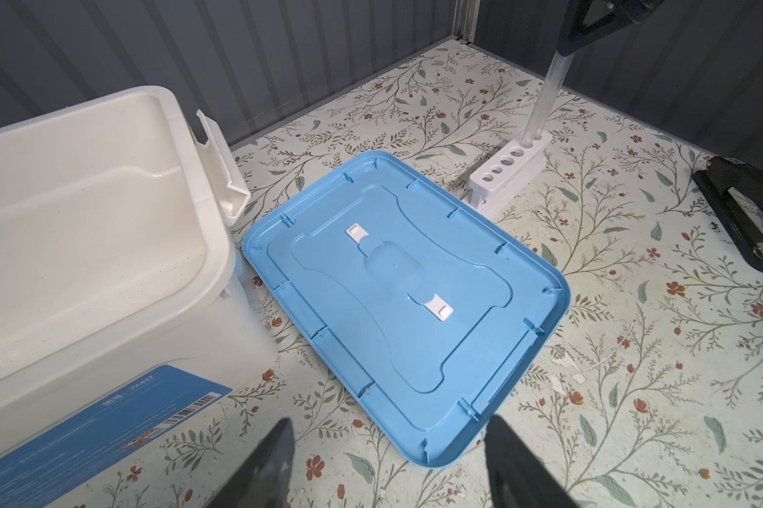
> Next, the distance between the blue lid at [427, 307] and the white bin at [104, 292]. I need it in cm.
37.5 centimeters
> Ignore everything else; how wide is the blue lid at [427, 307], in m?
0.342 meters
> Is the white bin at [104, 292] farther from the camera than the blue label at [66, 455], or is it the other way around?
the white bin
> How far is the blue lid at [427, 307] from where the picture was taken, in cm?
32.5 centimeters
